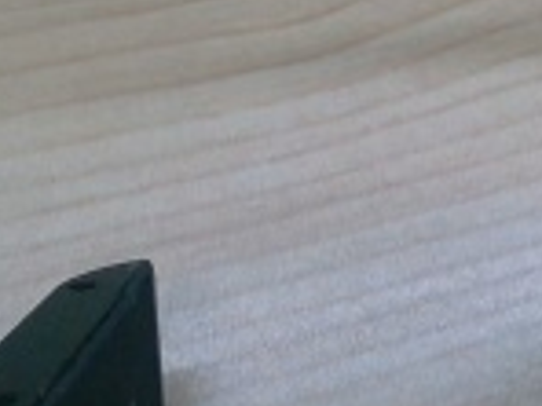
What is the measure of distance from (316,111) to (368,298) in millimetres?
36

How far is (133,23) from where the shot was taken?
0.494ft

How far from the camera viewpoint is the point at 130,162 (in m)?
0.14

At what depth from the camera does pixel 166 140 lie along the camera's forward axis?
137 mm

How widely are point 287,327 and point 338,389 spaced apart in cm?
1.2

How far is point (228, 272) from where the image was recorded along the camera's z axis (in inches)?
4.85

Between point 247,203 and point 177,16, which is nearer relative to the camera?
point 247,203

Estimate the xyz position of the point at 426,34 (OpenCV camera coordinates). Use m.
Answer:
(0.029, -0.031, 0.148)

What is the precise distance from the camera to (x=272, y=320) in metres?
0.12

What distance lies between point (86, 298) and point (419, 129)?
72 mm

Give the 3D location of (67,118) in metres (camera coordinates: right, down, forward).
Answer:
(-0.034, -0.014, 0.139)

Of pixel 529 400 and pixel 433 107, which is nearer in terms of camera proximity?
pixel 529 400

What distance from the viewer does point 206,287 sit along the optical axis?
4.81 inches

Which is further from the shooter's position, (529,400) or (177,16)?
(177,16)

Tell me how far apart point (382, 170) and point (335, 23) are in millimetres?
33

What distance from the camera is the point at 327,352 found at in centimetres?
11.6

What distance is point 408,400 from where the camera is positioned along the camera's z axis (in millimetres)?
111

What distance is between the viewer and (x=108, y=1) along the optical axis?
15.3cm

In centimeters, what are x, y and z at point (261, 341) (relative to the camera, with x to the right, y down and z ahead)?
(-0.1, 2.1, 11.7)
